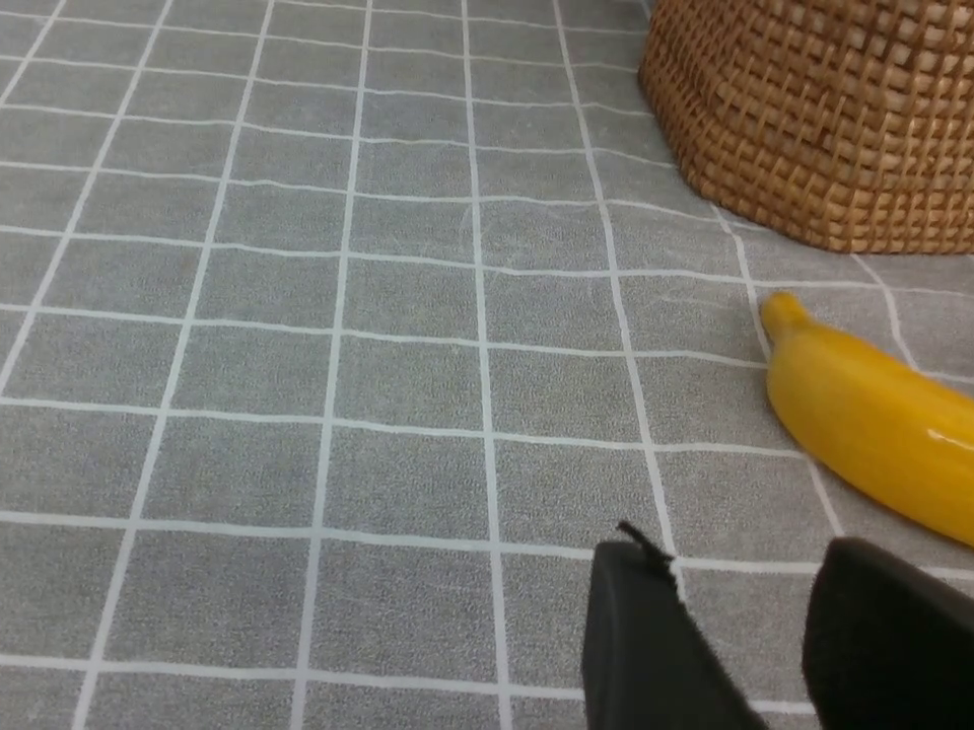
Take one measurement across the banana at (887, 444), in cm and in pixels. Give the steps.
Real size ≈ 3.6 cm
Opposite edges: (861, 493), (924, 375)
Apparent size = √((924 - 861)² + (493 - 375)²) = 134 px
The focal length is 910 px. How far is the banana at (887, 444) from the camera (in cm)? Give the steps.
Distance from the camera = focal length · real size / apparent size = 910 · 3.6 / 134 = 24.4 cm
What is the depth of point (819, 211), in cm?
33.0
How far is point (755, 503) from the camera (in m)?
0.254
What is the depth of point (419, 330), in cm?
29.4
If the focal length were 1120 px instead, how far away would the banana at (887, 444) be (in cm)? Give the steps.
Distance from the camera = focal length · real size / apparent size = 1120 · 3.6 / 134 = 30.1 cm
